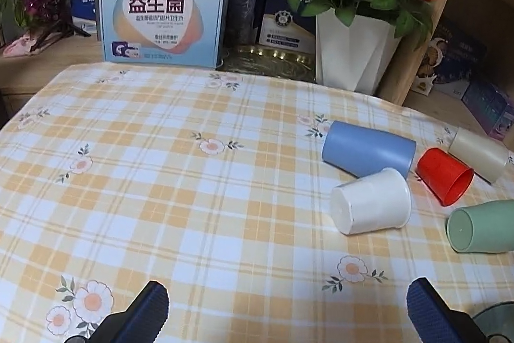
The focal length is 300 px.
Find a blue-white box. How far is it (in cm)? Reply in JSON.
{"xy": [163, 8], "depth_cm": 46.1}
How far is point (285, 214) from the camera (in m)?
0.311
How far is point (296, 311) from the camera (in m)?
0.242
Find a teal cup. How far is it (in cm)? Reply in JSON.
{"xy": [497, 225], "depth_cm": 29.0}
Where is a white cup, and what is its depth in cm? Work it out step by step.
Pixel: (377, 201)
Edges: (366, 176), (374, 230)
Size in pixels = sqrt((374 - 366)^2 + (230 - 176)^2) = 55 px
True size: about 5.5 cm
Depth = focal length * true size / size in pixels = 300 * 5.5 / 55 = 30.0 cm
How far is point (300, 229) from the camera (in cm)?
30.2
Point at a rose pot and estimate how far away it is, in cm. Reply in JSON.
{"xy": [353, 56], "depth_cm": 46.6}
